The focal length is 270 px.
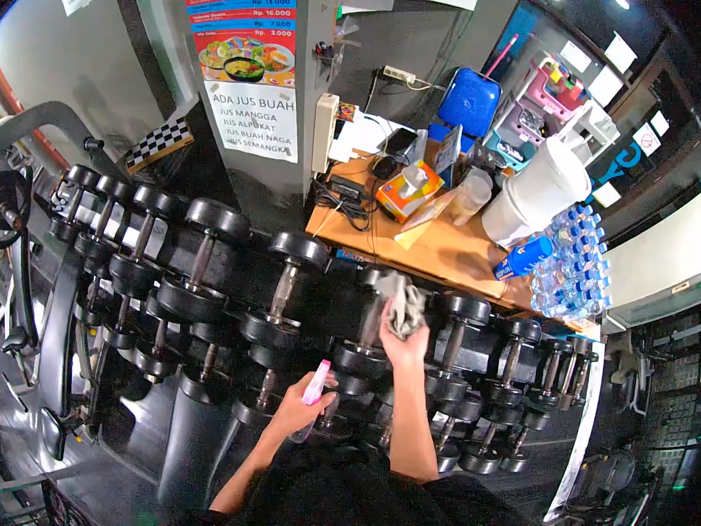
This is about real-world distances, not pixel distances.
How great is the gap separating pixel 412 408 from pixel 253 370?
585mm

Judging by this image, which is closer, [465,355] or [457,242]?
[465,355]

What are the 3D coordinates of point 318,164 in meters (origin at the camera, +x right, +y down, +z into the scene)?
(-0.086, -0.276, 0.713)

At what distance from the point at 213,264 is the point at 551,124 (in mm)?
1994

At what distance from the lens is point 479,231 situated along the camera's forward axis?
844mm

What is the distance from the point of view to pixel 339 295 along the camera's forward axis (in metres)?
0.648

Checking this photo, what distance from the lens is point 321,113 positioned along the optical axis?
21.78 inches

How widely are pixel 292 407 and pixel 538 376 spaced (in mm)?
758

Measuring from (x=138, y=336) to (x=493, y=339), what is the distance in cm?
124.3

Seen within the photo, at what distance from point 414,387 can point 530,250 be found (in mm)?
522

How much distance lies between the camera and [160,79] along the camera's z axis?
1.984ft

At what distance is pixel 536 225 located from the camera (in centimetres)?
69.6

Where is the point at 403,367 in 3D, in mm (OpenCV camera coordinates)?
(90, 174, 422)

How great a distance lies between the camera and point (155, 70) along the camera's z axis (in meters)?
0.576

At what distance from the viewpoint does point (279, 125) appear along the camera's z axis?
506mm

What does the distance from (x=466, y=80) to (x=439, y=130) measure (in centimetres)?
41.1

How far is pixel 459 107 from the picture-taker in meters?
1.388

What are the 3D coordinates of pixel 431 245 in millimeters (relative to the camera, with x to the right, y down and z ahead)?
(249, -52, 799)

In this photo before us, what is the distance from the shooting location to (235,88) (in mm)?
420
